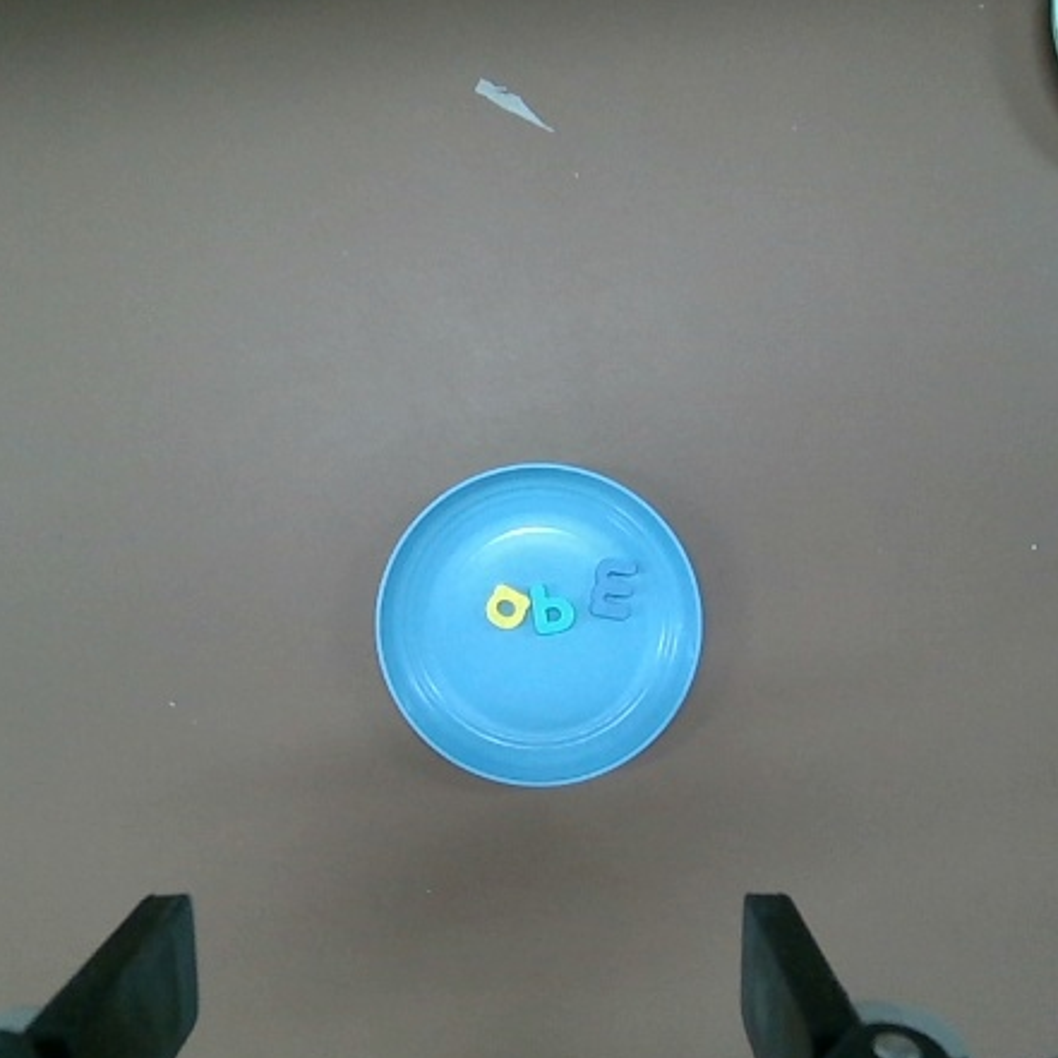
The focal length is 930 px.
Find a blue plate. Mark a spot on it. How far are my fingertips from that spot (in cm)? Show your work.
Where the fingertips would meet: pixel (472, 916), depth ≈ 16.4 cm
Blue plate: pixel (540, 684), depth ≈ 58.2 cm
Ahead = object depth − fingertip depth = 58.2 − 16.4 = 41.8 cm
Right of the fingertips ≈ 1.7 cm
Down from the fingertips ≈ 1.3 cm
Distance = √(ahead² + right² + down²) = √(41.8² + 1.7² + 1.3²) = 41.9 cm
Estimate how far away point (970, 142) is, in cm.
57.4
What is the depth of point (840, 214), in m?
0.575
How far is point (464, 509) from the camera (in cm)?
57.1
